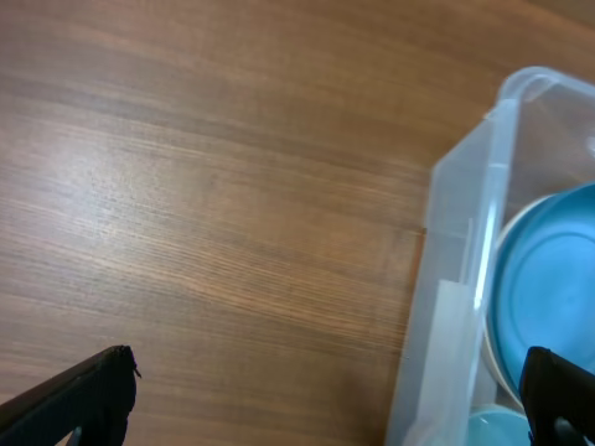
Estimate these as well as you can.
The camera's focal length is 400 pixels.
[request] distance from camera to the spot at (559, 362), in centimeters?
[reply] Roughly 7.7 cm.
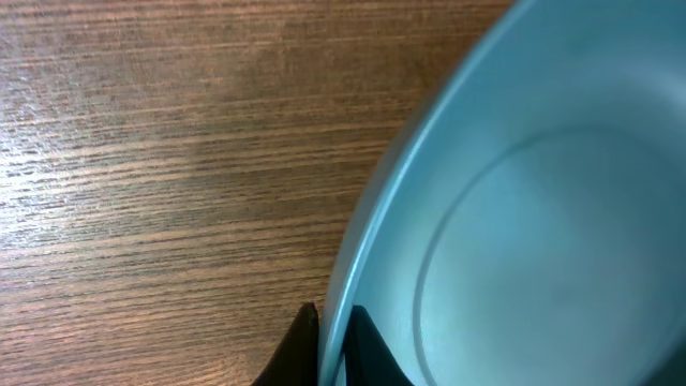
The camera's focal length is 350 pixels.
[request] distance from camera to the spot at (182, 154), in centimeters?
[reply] Roughly 10.2 cm.
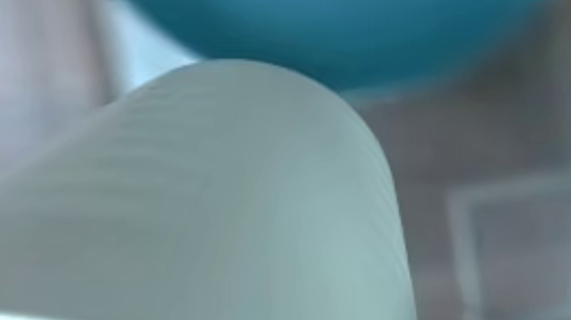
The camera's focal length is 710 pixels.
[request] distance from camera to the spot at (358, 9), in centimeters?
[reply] Roughly 29.9 cm.
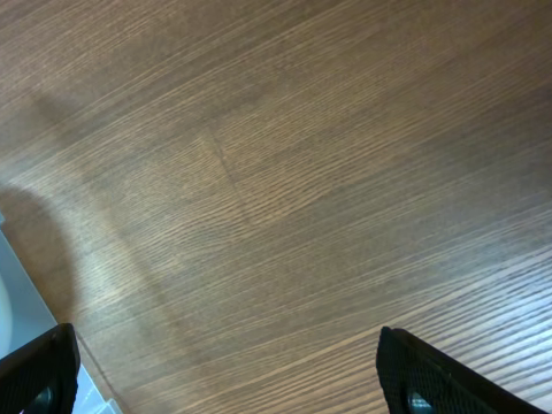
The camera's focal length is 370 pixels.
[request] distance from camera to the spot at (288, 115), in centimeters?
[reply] Roughly 32.3 cm.
